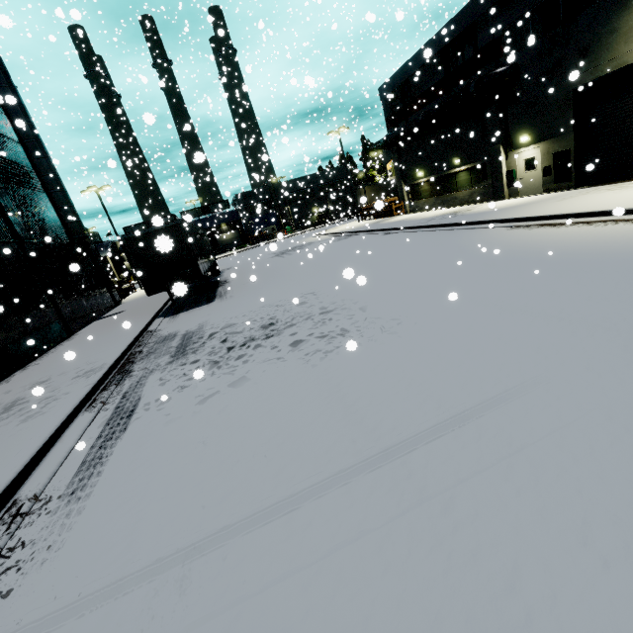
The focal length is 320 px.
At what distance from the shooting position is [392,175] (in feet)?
201

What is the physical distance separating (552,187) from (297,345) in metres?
18.5

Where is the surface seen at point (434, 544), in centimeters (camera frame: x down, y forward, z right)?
(177, 246, 92)

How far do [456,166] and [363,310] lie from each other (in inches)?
803

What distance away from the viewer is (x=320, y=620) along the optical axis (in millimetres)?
2197

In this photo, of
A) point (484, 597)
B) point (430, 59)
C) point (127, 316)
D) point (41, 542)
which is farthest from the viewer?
point (430, 59)

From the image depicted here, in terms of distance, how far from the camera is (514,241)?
408 inches

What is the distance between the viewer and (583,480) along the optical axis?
8.53ft

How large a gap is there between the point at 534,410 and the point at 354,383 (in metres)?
2.34

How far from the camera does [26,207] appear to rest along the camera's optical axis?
1670 centimetres

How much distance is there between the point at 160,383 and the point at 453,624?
22.7ft

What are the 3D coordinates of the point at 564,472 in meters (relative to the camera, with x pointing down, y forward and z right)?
(1.33, 2.71, 2.12)

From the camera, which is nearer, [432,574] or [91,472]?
[432,574]

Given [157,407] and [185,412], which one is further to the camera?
[157,407]

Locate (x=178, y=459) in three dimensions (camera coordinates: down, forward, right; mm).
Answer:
(1977, 4379, -1909)

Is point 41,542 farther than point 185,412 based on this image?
No

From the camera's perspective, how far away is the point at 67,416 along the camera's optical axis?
6305 millimetres

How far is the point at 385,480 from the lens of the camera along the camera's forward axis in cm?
313

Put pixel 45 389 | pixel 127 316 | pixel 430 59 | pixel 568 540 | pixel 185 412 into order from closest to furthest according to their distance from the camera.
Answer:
pixel 568 540 < pixel 185 412 < pixel 45 389 < pixel 127 316 < pixel 430 59

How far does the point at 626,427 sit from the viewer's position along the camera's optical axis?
9.68 feet

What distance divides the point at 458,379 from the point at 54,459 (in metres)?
6.46

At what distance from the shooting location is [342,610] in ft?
7.26

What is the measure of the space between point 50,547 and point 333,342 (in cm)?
501
